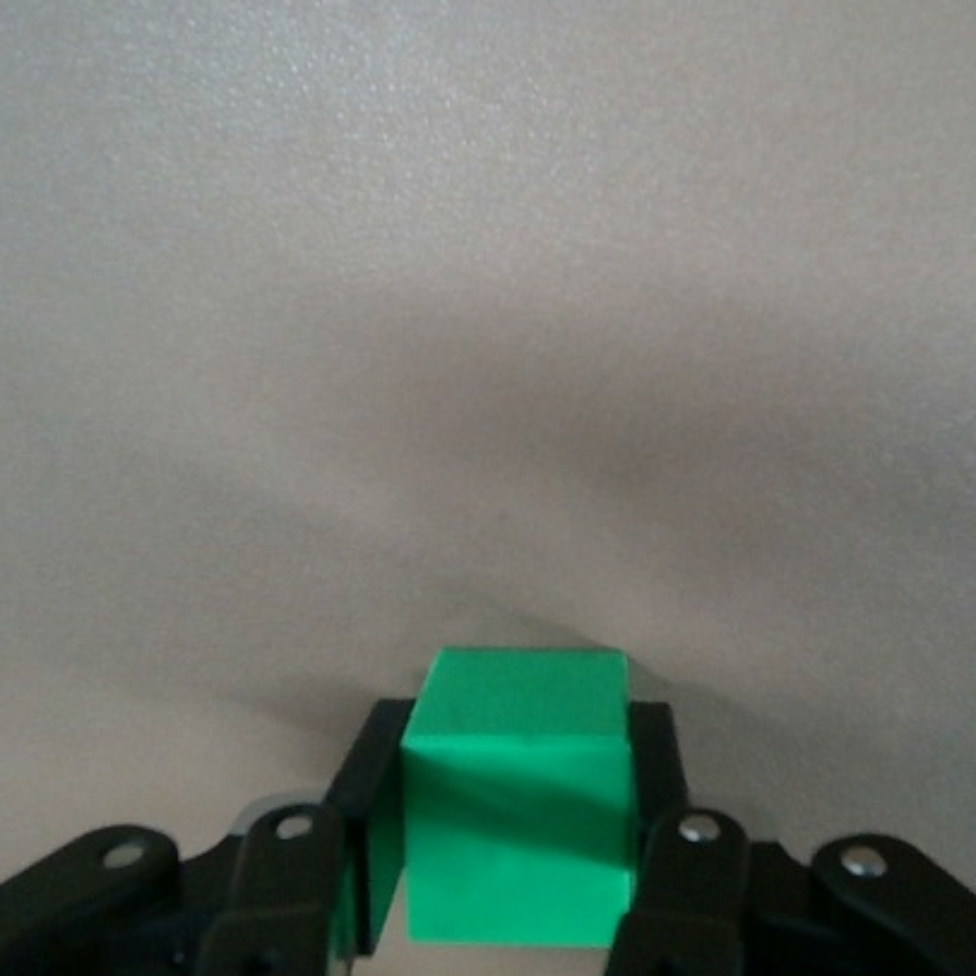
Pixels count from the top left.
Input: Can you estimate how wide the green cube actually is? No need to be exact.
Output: It's about 0.03 meters across.
